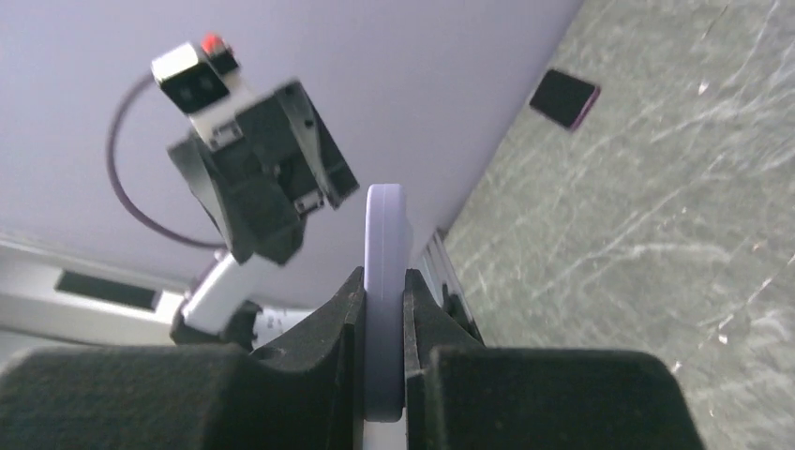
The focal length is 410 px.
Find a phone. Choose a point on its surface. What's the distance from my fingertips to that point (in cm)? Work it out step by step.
Where the fingertips would meet: at (389, 274), depth ≈ 14.9 cm
Phone: at (564, 97), depth ≈ 62.4 cm
Forward = object depth − fingertip depth = 62.4 − 14.9 = 47.5 cm
Right of the fingertips ≈ 25.2 cm
Down from the fingertips ≈ -21.1 cm
Total distance = √(forward² + right² + down²) = √(47.5² + 25.2² + (-21.1)²) = 57.8 cm
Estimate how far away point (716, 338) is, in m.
0.340
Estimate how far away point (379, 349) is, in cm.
11.4
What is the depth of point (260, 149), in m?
0.325
